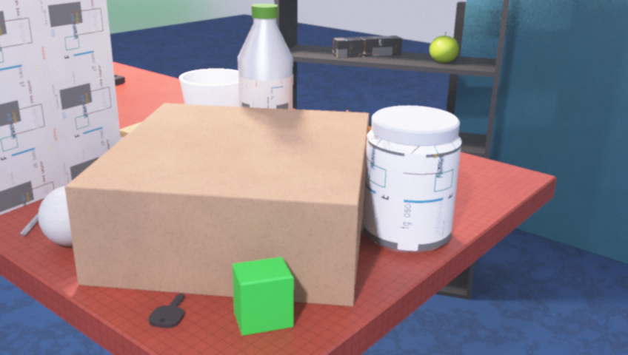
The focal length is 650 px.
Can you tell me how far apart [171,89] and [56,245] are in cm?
57.6

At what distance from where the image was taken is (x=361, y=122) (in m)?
0.684

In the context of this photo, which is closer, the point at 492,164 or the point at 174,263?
the point at 174,263

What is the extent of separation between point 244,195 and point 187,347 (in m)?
0.121

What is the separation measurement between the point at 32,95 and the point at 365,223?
0.368 meters

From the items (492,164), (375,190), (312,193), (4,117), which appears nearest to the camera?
(312,193)

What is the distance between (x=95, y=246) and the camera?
0.534 m

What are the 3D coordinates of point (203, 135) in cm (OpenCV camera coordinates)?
(-10.9, -4.1, 63.5)

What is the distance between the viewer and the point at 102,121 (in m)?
0.754

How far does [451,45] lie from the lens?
166.3 centimetres

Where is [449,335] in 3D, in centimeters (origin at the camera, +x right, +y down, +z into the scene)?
(35.9, 41.7, 171.0)

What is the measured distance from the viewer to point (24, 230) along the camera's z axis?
2.071 feet

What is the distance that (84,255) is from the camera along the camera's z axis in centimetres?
53.8

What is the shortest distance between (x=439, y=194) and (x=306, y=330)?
182 mm

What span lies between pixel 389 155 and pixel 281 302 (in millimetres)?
172

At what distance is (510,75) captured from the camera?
2138 mm

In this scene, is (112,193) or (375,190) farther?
(375,190)

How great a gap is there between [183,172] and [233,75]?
0.353 metres

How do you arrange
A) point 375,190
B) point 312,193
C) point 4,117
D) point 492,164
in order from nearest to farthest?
point 312,193, point 375,190, point 4,117, point 492,164

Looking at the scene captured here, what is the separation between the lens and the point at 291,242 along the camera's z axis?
512mm

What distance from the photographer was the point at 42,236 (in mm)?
631

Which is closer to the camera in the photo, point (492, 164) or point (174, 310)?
point (174, 310)

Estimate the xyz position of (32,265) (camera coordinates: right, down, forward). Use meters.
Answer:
(-0.252, 0.079, 0.580)
